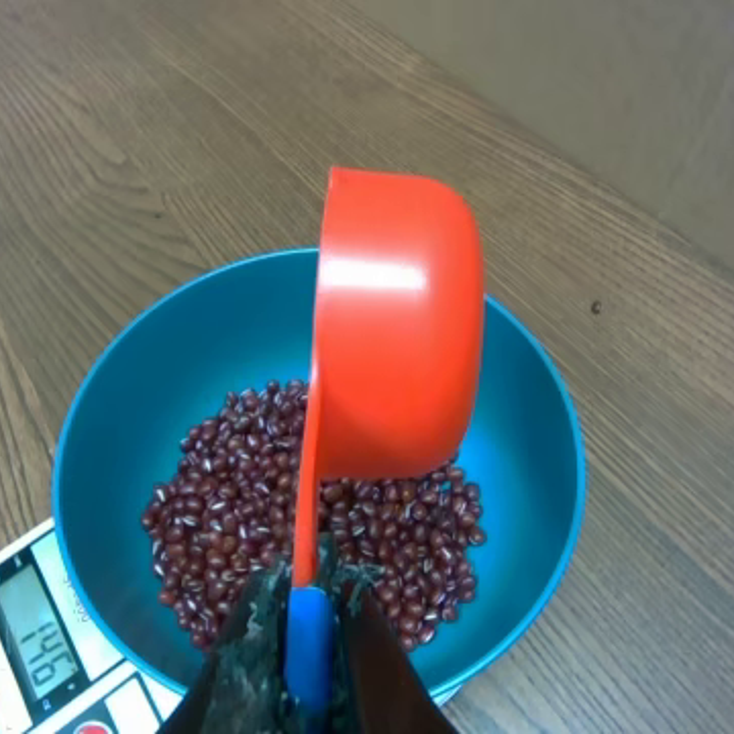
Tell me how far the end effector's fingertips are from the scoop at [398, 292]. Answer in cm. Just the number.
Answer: 4.8
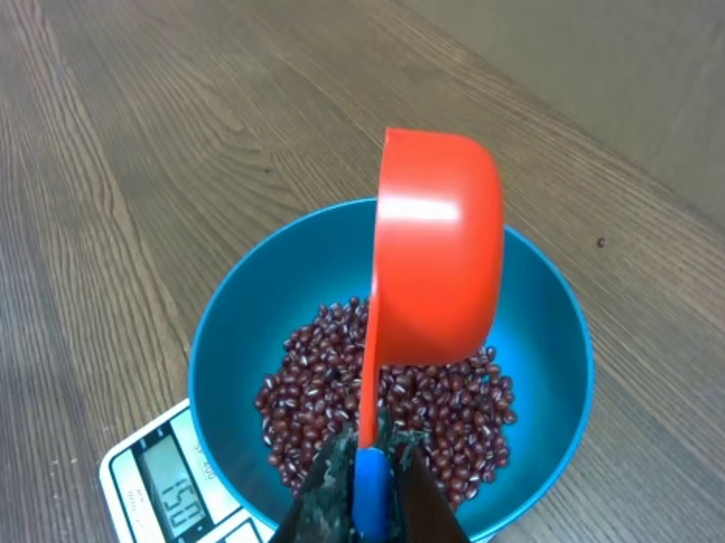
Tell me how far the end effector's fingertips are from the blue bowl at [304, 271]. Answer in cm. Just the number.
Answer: 18.7
